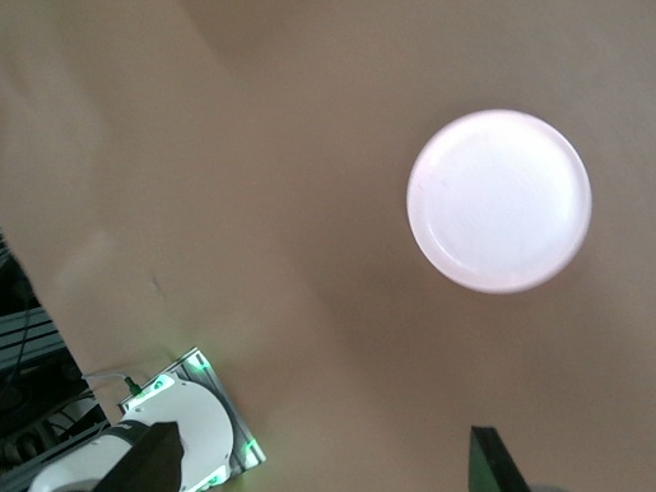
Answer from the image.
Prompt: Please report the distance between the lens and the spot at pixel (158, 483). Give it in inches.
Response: 5.4 inches

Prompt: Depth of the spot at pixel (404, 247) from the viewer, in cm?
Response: 57.3 centimeters

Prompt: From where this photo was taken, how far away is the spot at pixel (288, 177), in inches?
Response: 24.8 inches

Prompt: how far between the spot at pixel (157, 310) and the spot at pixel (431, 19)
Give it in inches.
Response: 22.1 inches

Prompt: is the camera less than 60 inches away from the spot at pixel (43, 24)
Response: yes

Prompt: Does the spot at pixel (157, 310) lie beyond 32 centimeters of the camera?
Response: yes

